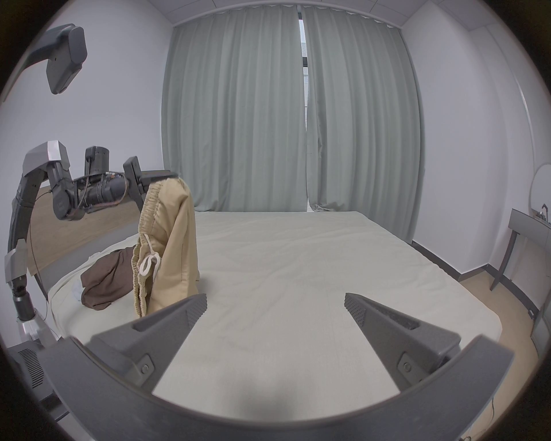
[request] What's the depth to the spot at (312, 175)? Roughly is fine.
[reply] About 1.4 m
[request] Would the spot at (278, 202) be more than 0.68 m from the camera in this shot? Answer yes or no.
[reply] Yes
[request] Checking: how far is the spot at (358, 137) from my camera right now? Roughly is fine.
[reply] About 1.2 m
